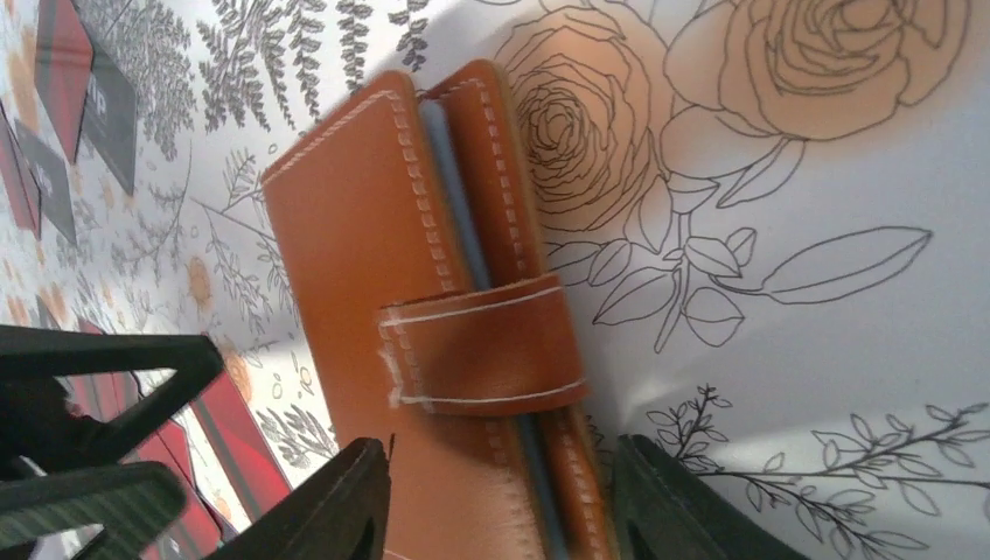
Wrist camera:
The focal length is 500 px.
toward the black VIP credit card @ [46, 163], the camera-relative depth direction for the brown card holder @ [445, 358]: farther
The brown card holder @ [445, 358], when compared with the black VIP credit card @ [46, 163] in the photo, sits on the right.
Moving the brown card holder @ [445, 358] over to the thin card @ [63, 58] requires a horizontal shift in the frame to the left.
